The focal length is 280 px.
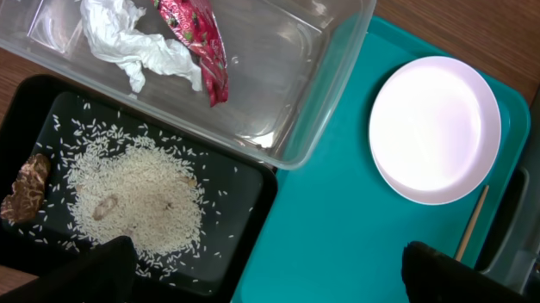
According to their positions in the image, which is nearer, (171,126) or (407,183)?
(171,126)

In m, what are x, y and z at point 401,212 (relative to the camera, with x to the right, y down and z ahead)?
(0.176, 0.081, 0.370)

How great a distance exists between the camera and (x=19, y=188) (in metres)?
0.28

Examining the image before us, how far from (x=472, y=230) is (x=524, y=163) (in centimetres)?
11.4

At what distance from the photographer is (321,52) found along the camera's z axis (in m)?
0.34

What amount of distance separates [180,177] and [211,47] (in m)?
0.15

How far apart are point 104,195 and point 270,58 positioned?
0.809 feet

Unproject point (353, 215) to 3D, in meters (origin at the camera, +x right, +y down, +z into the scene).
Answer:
(0.108, 0.083, 0.360)

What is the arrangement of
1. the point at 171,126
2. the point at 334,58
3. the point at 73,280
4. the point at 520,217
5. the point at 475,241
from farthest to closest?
the point at 475,241
the point at 520,217
the point at 171,126
the point at 334,58
the point at 73,280

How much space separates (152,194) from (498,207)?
1.486 feet

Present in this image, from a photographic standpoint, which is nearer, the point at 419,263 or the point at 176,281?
the point at 419,263

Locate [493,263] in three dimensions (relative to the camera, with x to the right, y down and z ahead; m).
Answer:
(0.292, 0.147, 0.360)

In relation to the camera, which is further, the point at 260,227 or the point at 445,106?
the point at 445,106

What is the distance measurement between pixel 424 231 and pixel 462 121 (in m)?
0.16

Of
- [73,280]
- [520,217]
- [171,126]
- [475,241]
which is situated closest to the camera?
[73,280]

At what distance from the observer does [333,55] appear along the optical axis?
0.995 feet

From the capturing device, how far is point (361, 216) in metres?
0.36

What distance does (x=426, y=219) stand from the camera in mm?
376

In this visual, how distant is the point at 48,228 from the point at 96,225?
0.164 ft

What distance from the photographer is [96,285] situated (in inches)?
2.92

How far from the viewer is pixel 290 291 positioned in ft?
1.15

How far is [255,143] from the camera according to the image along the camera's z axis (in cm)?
33.5

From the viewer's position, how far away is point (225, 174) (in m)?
0.33
